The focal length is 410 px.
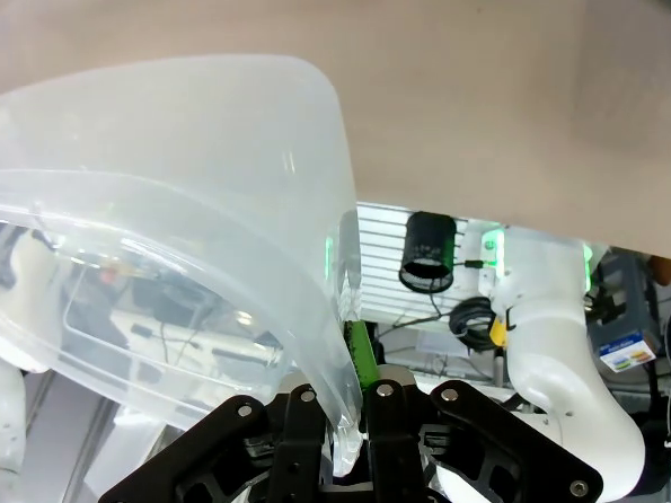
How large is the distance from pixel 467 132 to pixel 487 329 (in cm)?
52.8

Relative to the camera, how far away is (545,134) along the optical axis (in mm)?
312

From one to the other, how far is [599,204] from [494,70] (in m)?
0.181

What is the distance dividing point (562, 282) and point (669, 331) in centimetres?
186.0

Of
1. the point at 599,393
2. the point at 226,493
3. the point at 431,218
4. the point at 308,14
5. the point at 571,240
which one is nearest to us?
the point at 226,493

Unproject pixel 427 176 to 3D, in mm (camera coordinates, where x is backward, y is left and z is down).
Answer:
(-381, -88, -72)

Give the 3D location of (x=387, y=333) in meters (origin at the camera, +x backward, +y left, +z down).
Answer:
(-0.916, -0.118, 0.186)

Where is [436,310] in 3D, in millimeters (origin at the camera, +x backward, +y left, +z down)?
(-808, -206, 120)

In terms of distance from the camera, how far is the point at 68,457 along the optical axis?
2.327 meters

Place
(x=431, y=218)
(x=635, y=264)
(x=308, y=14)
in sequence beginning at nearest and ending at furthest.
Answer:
(x=308, y=14)
(x=431, y=218)
(x=635, y=264)

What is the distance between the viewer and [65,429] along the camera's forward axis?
245.7 centimetres

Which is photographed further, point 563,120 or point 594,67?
point 563,120

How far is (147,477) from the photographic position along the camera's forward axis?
2.98 inches

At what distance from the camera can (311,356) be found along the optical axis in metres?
0.104

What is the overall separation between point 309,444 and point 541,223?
0.380 metres

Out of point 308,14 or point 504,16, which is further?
point 308,14

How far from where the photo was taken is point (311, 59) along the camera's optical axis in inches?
12.30

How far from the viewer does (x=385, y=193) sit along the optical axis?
1.347 feet

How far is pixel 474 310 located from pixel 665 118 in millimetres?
552

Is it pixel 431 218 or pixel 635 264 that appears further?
pixel 635 264

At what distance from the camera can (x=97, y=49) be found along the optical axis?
33.2cm

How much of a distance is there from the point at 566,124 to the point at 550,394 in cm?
29.8

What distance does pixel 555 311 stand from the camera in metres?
0.448
